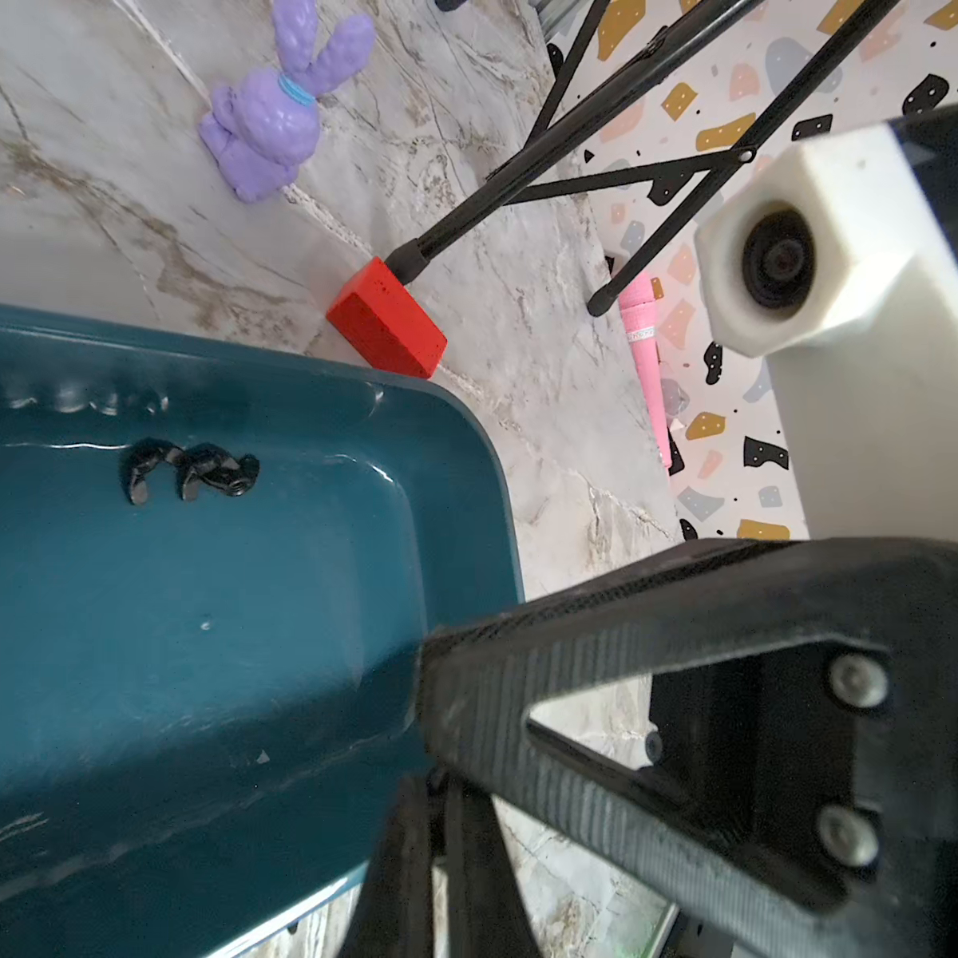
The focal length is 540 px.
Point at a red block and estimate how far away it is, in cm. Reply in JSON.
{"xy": [378, 314], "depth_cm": 26.2}
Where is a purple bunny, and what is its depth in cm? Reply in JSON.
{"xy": [260, 131], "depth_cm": 21.7}
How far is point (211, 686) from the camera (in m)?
0.20
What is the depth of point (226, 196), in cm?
24.7
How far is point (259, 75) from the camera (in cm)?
21.0
